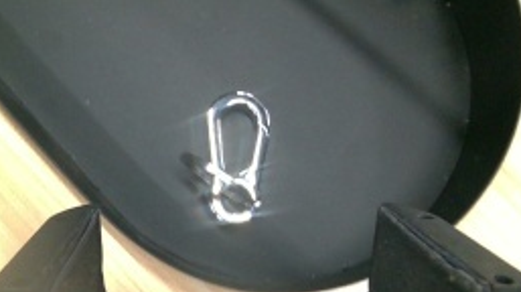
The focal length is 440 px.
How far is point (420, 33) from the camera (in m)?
0.167
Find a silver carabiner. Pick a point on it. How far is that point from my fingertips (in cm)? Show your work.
Where the fingertips would meet: at (232, 240), depth: about 11.2 cm
Silver carabiner: at (238, 100), depth: about 16.9 cm
Ahead = object depth - fingertip depth = 16.9 - 11.2 = 5.7 cm
Right of the fingertips: about 0.7 cm
Down from the fingertips: about -4.9 cm
Total distance = sqrt(ahead^2 + right^2 + down^2) = sqrt(5.7^2 + 0.7^2 + (-4.9)^2) = 7.5 cm
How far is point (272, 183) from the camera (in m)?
0.165
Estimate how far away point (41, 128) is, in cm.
17.2
